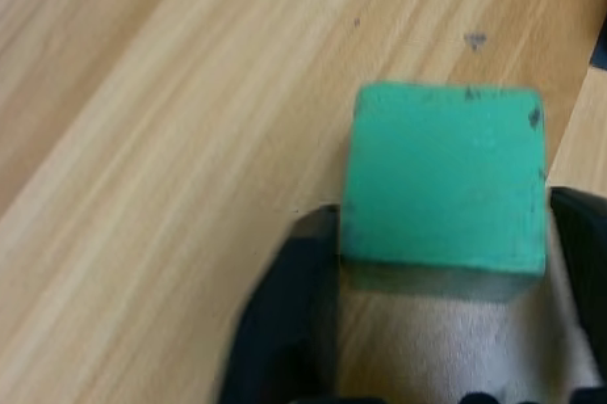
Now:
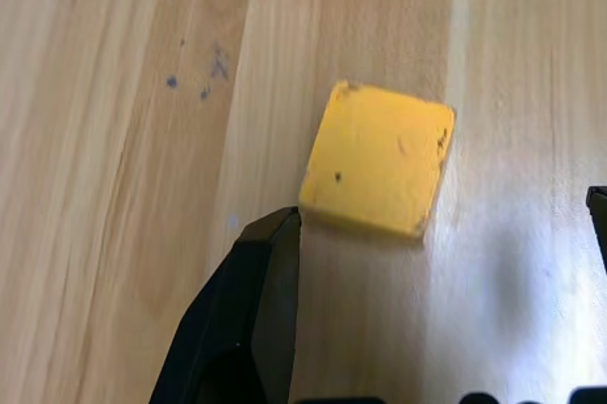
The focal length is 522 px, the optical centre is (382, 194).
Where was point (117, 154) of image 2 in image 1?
hidden
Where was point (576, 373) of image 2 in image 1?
out of view
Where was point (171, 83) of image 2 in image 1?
hidden
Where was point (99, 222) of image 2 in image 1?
hidden
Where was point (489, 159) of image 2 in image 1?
out of view
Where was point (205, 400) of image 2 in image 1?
on the gripper
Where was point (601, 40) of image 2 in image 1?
out of view
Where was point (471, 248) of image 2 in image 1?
out of view
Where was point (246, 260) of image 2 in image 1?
on the gripper
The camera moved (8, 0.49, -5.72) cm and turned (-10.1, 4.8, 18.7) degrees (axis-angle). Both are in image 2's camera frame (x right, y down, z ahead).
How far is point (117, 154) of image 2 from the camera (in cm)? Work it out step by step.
Match in image 1: hidden, so can't triangulate
Depth by eye ≈ 18.8 cm
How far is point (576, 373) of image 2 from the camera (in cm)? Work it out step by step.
Match in image 1: out of view, so can't triangulate
Depth by eye ≈ 17.0 cm
